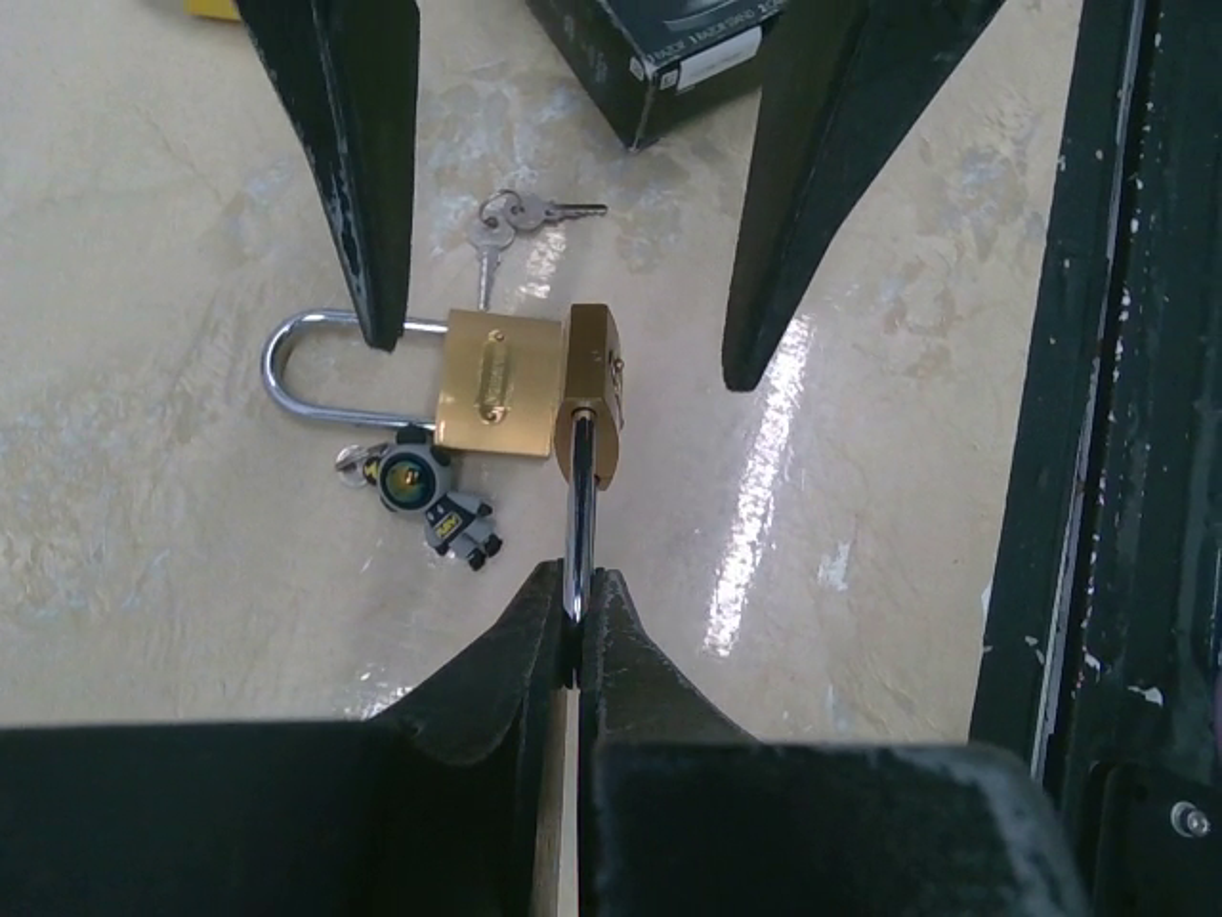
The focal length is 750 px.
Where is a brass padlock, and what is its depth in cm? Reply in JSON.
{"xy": [499, 396], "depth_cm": 28.7}
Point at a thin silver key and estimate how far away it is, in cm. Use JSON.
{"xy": [527, 211], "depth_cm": 32.1}
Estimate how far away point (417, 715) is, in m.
0.079
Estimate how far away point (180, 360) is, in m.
0.289
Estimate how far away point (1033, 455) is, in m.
0.333
